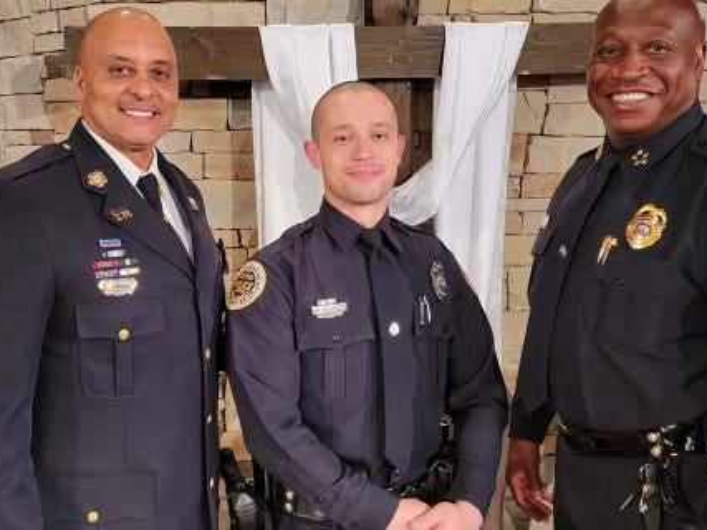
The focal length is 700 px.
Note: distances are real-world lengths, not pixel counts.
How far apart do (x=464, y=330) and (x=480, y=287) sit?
151cm

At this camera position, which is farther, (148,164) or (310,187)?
(310,187)

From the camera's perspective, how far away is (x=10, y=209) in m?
1.57

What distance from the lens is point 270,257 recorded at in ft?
5.91

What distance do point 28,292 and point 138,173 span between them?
42cm

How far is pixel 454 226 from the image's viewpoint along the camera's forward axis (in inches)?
133

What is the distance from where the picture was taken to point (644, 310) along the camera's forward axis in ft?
5.25

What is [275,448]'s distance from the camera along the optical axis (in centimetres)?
169

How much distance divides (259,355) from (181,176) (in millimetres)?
621

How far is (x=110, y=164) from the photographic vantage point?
68.3 inches

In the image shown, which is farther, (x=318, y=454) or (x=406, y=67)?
(x=406, y=67)

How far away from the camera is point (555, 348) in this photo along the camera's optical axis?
1849 mm

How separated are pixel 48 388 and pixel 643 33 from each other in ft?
5.35

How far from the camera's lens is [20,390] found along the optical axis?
61.3 inches

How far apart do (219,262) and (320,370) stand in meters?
0.47

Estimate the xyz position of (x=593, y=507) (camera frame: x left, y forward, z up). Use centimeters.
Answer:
(-61, 176, -62)

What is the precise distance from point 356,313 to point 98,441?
2.22ft

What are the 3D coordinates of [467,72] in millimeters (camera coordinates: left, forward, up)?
(-523, 3174, 881)

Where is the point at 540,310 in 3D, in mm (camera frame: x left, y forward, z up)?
(-515, 1902, -125)

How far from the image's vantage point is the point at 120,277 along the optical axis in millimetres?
1661

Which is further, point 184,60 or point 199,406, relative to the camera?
point 184,60
